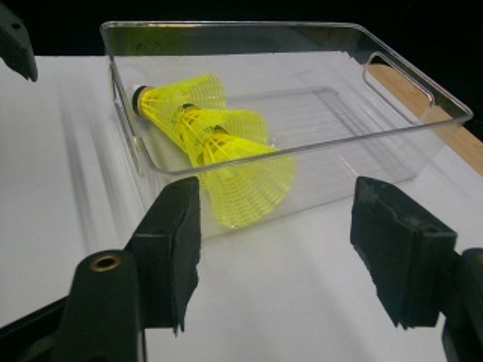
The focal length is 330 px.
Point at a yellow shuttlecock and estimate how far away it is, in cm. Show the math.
Location: (198, 91)
Edge pixels: (153, 120), (208, 74)
Span in the image = sqrt((208 - 153)^2 + (120 - 74)^2) = 72 px
Actual span: about 5.7 cm
Distance = focal length * actual span / span in the image = 330 * 5.7 / 72 = 26.1 cm
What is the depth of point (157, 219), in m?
0.073
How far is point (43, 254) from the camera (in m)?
0.193
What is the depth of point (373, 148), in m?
0.224
